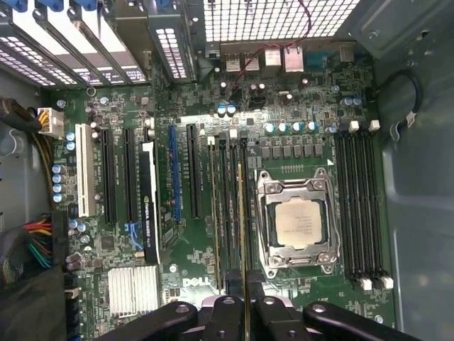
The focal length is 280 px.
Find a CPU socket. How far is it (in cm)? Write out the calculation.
Location: (298, 224)
Opposite edges: (295, 179), (300, 267)
Span in pixels = sqrt((300 - 295)**2 + (267 - 179)**2) = 88 px
Physical span ~ 8.3 cm
Depth = focal length * physical span / span in pixels = 280 * 8.3 / 88 = 26.4 cm
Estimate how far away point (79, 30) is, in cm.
18.0
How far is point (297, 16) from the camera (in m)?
0.21
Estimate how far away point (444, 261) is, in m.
0.21
